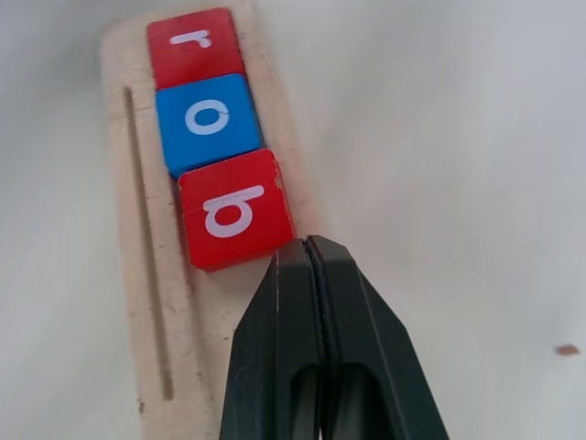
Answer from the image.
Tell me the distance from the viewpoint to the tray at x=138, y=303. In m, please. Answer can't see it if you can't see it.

0.107 m.

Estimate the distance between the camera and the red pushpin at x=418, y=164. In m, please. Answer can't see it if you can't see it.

can't see it

